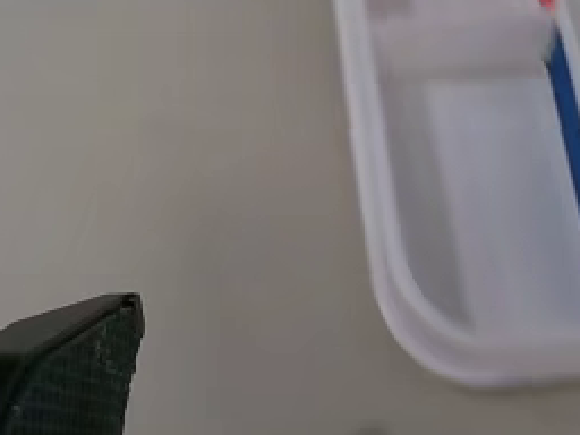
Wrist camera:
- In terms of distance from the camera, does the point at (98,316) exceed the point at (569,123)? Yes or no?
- No
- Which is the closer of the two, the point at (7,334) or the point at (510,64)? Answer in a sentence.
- The point at (7,334) is nearer.
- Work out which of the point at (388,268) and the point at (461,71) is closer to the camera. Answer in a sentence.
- The nearer one is the point at (388,268).
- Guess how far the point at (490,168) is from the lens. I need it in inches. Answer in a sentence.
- The depth is 6.9 in.
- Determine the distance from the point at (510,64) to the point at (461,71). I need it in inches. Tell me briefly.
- Approximately 0.4 in.
